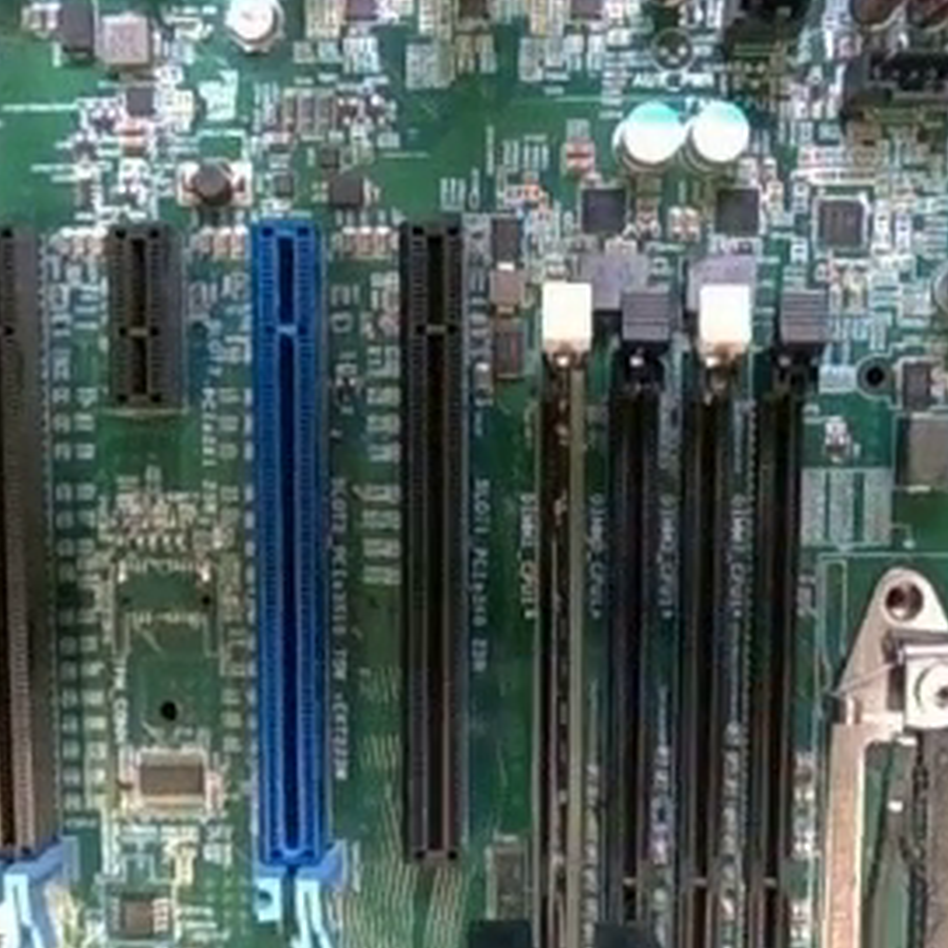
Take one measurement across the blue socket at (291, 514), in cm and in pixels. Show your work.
Actual span ≈ 9.1 cm
Endpoints: (287, 218), (296, 875)
Span in the image = √((296 − 287)² + (875 − 218)²) = 657 px
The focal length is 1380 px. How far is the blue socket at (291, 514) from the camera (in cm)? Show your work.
Distance from the camera = focal length × actual span ÷ span in the image = 1380 × 9.1 ÷ 657 = 19.1 cm
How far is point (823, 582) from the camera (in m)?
0.198
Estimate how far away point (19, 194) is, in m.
0.195
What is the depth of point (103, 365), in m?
0.197
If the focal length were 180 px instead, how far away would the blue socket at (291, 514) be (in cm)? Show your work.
Distance from the camera = focal length × actual span ÷ span in the image = 180 × 9.1 ÷ 657 = 2.5 cm
